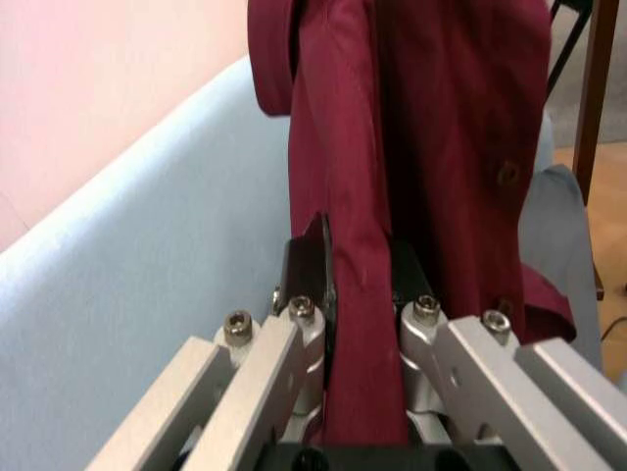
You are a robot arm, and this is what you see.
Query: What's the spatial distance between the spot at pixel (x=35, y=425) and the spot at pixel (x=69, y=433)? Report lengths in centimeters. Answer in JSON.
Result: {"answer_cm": 4.0}
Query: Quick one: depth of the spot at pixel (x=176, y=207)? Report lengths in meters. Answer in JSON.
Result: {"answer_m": 0.586}
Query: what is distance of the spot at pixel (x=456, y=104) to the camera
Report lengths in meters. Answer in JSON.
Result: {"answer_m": 0.138}
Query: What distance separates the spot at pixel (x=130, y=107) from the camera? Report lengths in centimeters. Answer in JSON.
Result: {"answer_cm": 61.4}
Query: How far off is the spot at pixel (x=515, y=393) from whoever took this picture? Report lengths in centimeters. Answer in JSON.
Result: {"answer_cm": 6.4}
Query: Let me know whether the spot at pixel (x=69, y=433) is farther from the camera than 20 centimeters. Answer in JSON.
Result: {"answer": true}
